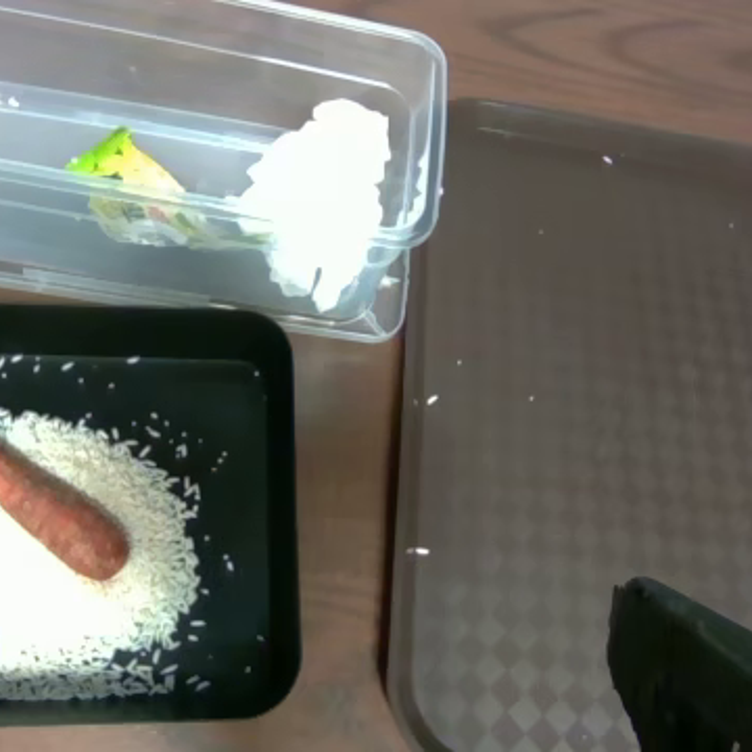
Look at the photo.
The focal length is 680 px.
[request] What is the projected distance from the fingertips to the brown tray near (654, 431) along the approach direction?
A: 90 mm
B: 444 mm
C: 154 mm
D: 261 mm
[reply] D
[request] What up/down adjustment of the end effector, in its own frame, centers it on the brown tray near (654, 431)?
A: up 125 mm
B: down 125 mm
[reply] B
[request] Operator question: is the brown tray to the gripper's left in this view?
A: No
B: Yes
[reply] A
